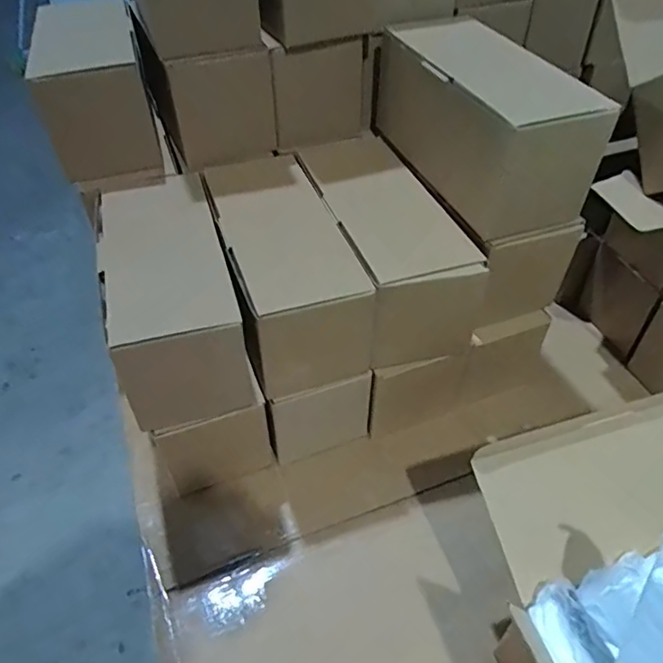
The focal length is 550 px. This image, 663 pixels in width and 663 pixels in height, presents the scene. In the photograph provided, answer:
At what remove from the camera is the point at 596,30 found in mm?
662

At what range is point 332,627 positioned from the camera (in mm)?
422

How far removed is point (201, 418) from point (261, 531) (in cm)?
12.0

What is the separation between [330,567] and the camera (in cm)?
45.3

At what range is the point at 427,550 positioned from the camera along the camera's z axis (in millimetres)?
457

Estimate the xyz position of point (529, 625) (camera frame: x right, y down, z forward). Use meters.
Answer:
(0.107, 0.159, 0.297)

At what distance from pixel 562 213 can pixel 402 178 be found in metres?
0.153

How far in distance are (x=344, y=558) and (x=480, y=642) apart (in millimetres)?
119

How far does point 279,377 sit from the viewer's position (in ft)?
1.428

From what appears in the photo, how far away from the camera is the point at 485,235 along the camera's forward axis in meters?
0.435

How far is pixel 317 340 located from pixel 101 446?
1237 mm

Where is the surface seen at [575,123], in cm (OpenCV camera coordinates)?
(17.1, -14.6, 38.7)

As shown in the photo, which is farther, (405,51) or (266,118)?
(266,118)

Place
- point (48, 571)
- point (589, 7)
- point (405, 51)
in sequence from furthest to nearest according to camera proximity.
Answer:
1. point (48, 571)
2. point (589, 7)
3. point (405, 51)

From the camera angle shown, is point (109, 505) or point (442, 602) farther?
point (109, 505)

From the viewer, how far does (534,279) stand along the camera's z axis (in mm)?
505

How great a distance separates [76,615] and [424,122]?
3.880 ft

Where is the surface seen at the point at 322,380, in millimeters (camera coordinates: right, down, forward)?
(-8, 41, 459)

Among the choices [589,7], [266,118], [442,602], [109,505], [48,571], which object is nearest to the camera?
[442,602]

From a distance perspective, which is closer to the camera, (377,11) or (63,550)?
(377,11)

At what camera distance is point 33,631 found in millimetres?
1107

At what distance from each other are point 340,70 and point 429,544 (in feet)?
1.456

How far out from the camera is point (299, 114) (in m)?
0.547
